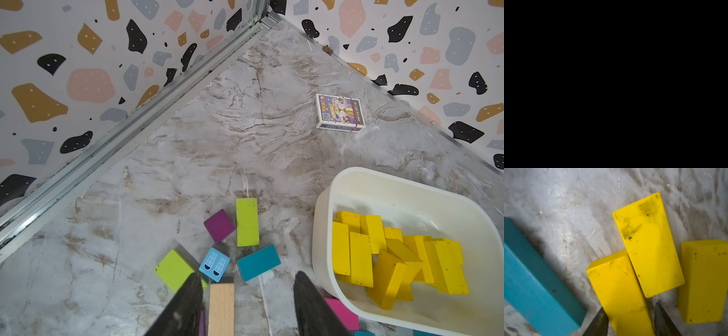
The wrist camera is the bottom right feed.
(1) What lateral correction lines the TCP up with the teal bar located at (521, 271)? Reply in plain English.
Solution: Taken left-right from the claw, the teal bar located at (521, 271) is located 2.8 in left.
